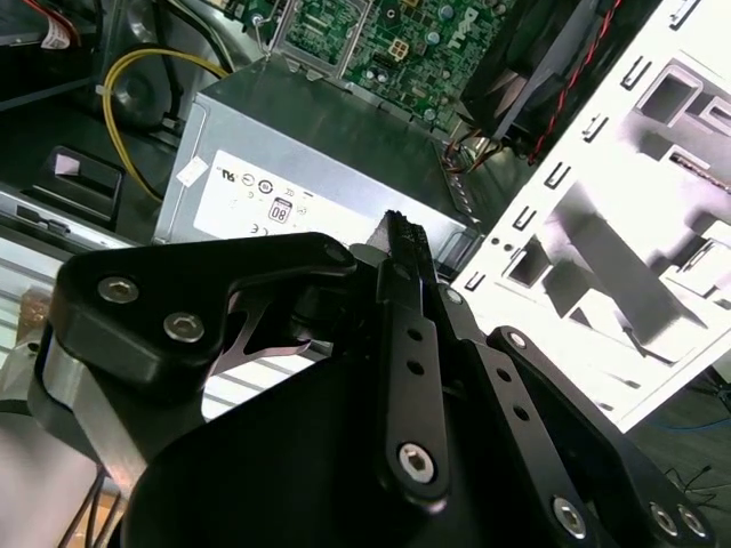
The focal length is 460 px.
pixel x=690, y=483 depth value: 198.8 cm
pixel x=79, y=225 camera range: 21.0 cm
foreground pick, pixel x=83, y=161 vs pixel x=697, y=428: pixel x=83, y=161
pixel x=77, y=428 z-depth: 8.0 cm
